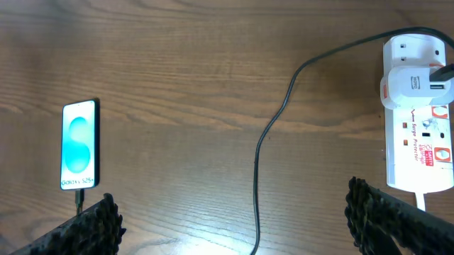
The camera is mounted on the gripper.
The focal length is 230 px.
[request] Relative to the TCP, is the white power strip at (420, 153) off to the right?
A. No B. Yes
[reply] B.
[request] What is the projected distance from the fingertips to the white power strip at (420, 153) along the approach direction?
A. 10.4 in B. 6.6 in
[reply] B.
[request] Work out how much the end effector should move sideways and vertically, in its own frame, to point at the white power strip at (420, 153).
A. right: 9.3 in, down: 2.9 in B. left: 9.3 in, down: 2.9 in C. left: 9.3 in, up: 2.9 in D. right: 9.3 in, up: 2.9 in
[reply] A.
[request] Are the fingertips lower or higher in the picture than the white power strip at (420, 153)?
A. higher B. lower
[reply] B.
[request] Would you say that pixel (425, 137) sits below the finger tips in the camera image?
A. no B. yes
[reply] A.
